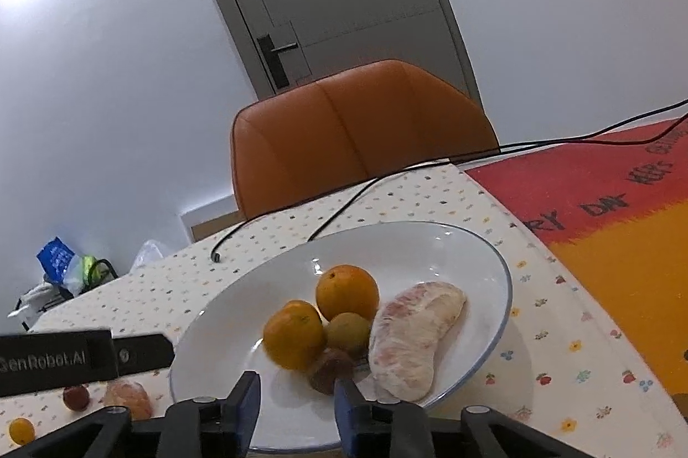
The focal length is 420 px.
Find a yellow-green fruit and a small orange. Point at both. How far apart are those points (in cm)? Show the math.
Yellow-green fruit: pixel (349, 328), depth ≈ 23.7 cm
Small orange: pixel (346, 289), depth ≈ 25.8 cm
Offset across the image ≈ 2.3 cm
Depth offset = 25.8 - 23.7 = 2.1 cm
Straight-line distance = √(offset across the image² + depth offset²) = √(2.3² + 2.1²) = 3.1 cm
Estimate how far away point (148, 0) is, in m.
1.379
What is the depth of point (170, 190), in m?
1.784
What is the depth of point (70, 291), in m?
1.804
